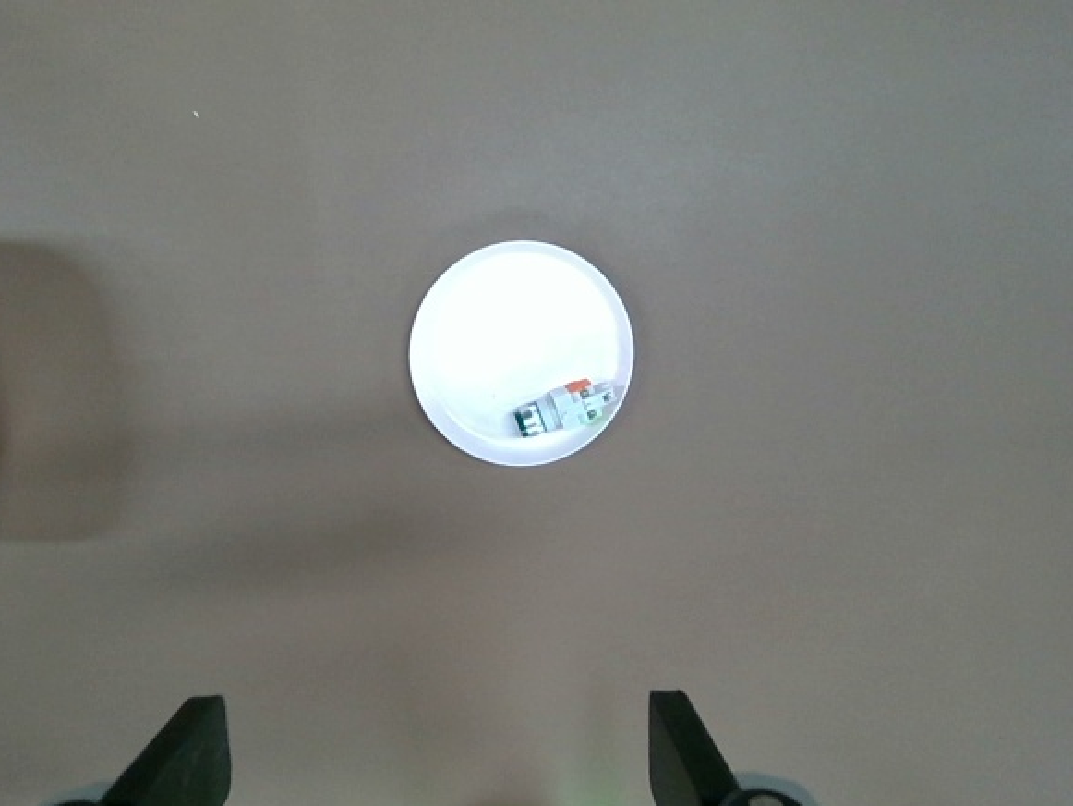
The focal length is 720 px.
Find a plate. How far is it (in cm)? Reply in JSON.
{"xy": [521, 322], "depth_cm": 59.5}
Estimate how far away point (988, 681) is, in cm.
67.6
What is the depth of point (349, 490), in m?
0.626
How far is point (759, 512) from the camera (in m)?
0.637
